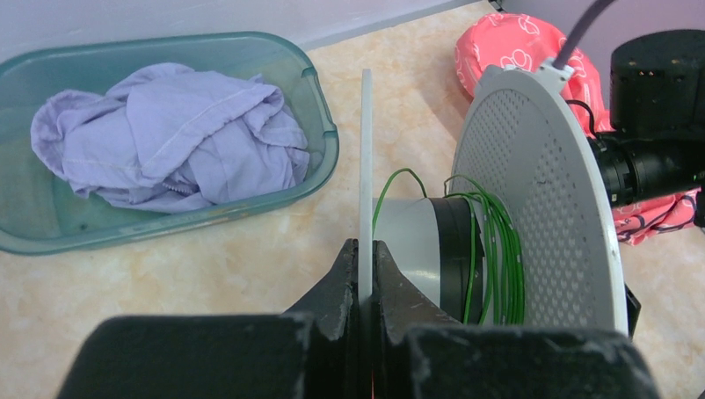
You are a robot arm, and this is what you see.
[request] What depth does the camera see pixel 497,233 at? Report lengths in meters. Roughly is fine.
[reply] 0.15 meters
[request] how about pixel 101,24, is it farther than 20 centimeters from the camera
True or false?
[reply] True
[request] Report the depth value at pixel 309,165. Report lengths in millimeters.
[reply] 494 millimeters
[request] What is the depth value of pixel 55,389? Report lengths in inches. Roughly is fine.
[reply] 15 inches
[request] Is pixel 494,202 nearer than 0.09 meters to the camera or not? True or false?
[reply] False
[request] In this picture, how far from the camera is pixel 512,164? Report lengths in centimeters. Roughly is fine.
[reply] 15 centimeters
